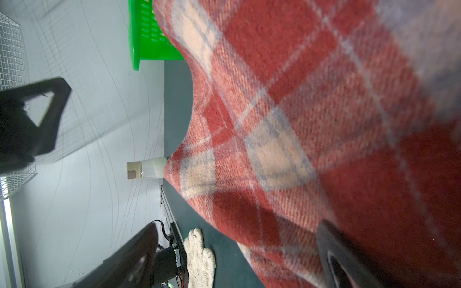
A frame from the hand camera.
Swinging the camera to the left, is the green basket at 151,46 lost from view earlier or later than the middle of the current shot? -> later
Splitting the photo down the middle, which half would be safe to throw away if the part of the green basket at 151,46 is needed, right or left? -> right
Which side of centre would the cloth at 324,133 appear on in a copy of this photo wrongly mirrored left-to-right once, left or right? -> left
Would the left arm have the shorter reach to the cloth at 324,133, if arms stood at the photo's left and right edges? -> no
